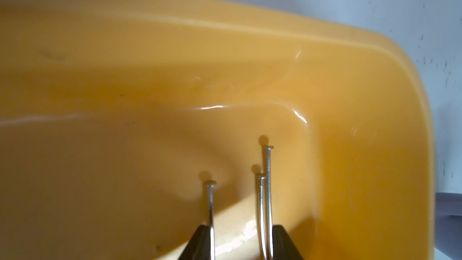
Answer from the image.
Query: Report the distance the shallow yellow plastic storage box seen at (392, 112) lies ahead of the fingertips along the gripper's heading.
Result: 1.7cm
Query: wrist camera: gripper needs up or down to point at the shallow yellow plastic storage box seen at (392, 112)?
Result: up
